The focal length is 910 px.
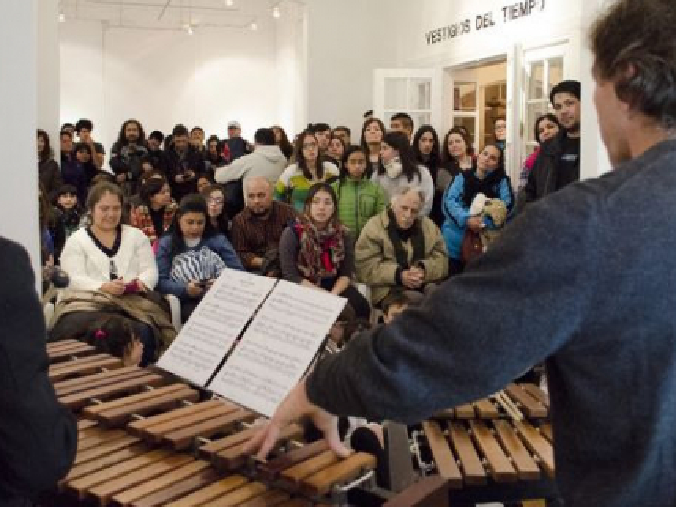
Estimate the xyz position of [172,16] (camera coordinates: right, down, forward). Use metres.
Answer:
(-3.02, -4.33, 16.60)

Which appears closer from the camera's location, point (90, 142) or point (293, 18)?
point (90, 142)

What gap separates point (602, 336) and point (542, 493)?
154 centimetres

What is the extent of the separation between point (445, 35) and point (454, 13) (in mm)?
307

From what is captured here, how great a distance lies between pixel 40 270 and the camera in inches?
165

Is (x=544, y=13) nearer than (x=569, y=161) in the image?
No

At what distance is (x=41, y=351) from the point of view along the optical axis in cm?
136

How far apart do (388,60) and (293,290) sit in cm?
949

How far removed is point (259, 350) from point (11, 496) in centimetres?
88

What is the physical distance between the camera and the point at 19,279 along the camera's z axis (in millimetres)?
1312

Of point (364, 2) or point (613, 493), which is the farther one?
point (364, 2)

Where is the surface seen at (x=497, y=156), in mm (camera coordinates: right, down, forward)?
(1140, -694, 6472)

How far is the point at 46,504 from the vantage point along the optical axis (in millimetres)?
2052

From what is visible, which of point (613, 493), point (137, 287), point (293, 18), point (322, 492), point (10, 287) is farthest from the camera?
point (293, 18)

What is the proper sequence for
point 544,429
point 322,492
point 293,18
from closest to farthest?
point 322,492, point 544,429, point 293,18

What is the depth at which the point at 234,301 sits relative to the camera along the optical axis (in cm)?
242

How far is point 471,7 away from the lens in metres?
9.20

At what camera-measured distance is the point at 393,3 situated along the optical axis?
11163 millimetres

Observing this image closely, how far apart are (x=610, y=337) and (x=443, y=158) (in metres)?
6.78

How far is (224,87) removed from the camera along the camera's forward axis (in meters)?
17.1

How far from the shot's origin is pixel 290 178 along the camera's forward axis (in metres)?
7.21

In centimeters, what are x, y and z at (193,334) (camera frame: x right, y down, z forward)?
(-39, 22, 247)

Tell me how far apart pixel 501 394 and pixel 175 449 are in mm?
1210
